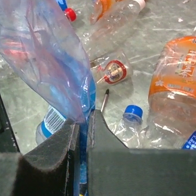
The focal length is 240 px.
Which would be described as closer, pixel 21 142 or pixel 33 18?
pixel 33 18

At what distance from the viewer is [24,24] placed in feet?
0.342

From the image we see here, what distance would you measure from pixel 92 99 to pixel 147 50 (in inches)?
15.80

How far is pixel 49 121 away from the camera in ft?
0.573

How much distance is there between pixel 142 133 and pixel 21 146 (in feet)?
0.705

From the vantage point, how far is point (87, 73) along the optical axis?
12.3 cm

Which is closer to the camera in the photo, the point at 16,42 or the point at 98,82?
the point at 16,42

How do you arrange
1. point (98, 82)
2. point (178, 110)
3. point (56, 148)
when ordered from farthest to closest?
point (98, 82) → point (178, 110) → point (56, 148)

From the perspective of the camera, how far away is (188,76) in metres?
0.363

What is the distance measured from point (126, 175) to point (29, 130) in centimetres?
42.9

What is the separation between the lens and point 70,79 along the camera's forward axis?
0.119 m

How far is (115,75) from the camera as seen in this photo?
42.1 cm

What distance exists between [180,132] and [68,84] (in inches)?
12.45

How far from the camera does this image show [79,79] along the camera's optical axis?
12.1cm

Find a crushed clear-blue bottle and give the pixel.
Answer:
[31, 48]

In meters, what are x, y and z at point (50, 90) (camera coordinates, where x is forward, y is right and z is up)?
(0.116, -0.023, 0.004)

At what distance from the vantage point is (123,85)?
0.459 m

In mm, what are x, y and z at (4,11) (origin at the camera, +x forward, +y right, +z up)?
(100, -41, 38)
